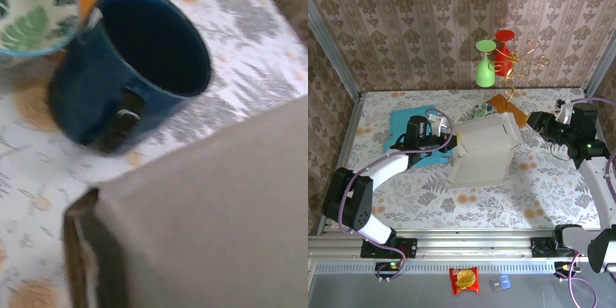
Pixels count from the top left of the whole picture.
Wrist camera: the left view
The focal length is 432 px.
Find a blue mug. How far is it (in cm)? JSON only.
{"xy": [131, 72], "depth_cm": 24.0}
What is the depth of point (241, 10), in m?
0.568
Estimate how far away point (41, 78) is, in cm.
31.5
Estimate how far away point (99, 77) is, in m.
0.256
